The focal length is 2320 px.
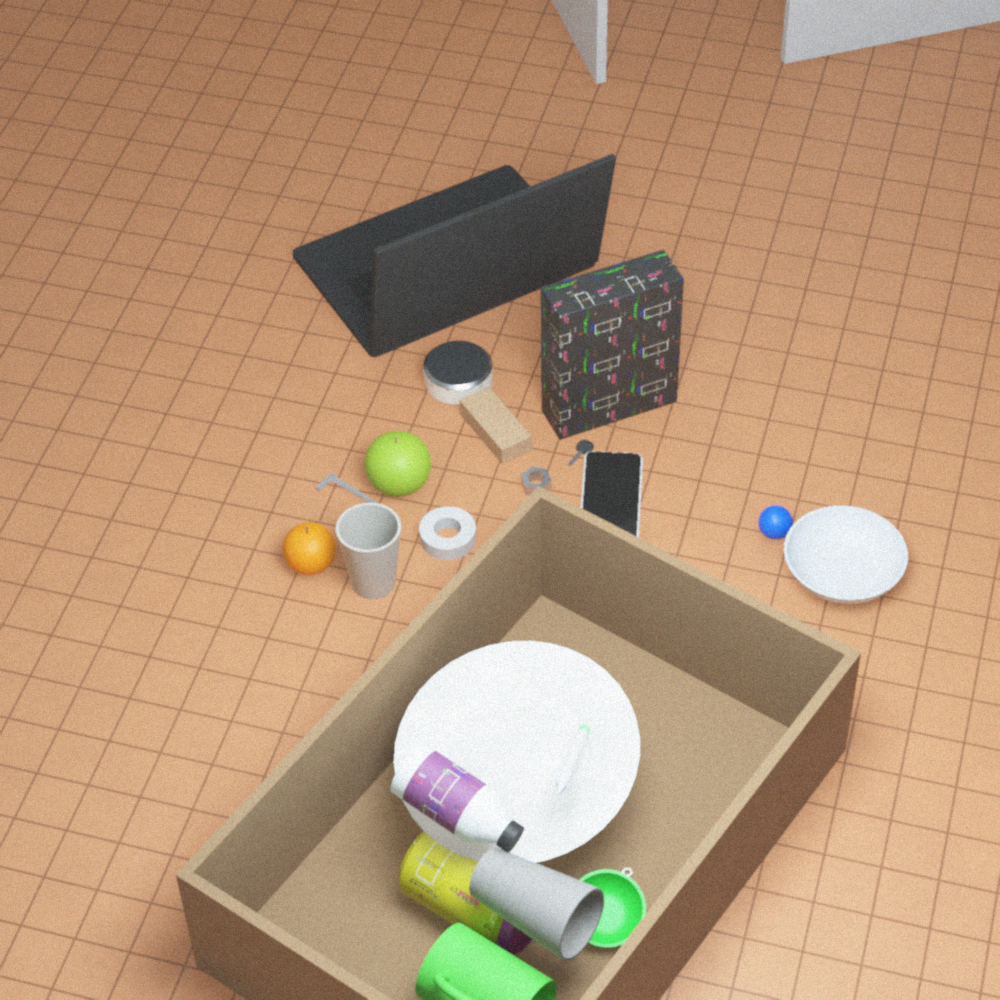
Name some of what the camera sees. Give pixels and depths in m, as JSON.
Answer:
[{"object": "plate", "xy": [528, 741], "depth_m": 2.375}, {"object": "can", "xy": [457, 371], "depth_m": 2.822}]

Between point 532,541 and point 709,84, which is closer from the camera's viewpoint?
point 532,541

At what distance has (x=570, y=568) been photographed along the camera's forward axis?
100.69 inches

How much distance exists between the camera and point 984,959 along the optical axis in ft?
7.585

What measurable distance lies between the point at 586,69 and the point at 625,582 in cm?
102.4

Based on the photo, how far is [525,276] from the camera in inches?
115.01

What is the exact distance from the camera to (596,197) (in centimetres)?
286.3

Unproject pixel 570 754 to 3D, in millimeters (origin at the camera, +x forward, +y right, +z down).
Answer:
(2305, 70, 253)

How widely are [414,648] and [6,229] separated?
100.8 cm

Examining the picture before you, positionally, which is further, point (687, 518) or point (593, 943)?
point (687, 518)

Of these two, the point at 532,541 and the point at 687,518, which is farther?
the point at 687,518

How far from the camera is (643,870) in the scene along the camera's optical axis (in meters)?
2.384

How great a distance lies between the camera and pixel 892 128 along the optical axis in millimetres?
3165

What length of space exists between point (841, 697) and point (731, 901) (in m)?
0.236

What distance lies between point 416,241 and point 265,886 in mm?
807

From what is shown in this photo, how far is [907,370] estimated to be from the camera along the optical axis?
2858 millimetres

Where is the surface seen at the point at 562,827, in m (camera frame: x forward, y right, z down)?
(2.311, 0.062, 0.326)

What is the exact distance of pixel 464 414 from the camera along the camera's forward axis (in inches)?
110.51
